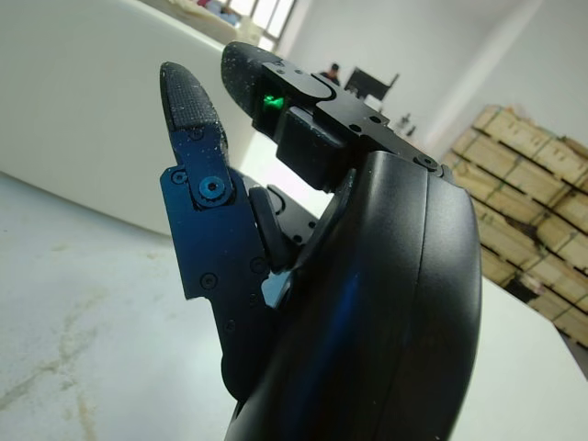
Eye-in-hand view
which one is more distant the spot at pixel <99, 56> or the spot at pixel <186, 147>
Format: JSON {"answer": "spot at pixel <99, 56>"}
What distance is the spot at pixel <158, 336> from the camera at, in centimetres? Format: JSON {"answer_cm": 17.9}
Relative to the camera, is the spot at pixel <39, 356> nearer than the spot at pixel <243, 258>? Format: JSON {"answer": false}
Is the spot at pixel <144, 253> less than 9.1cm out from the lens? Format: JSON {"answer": false}
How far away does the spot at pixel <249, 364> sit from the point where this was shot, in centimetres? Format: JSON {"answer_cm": 6.6}
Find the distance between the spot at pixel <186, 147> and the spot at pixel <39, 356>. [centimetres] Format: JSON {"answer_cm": 15.0}
